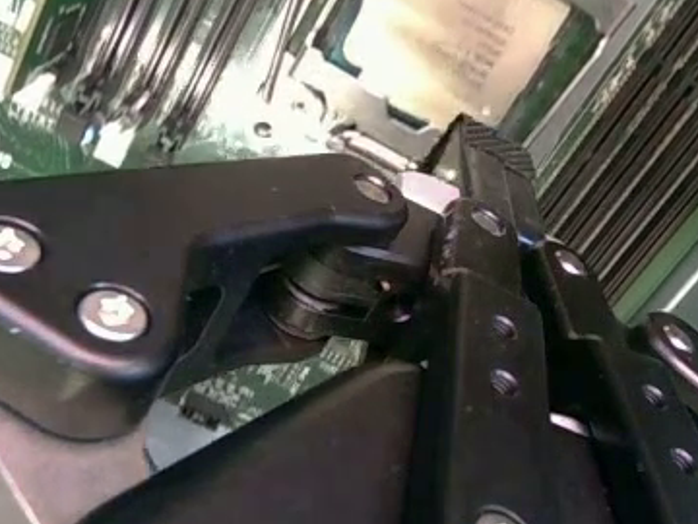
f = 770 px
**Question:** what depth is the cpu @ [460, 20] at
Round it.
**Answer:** 18 cm

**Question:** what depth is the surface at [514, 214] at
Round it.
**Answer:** 14 cm

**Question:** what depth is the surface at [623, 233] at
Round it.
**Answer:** 21 cm

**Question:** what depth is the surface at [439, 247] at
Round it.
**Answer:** 12 cm

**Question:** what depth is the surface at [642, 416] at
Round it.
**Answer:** 9 cm

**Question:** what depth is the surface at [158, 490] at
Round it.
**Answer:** 7 cm

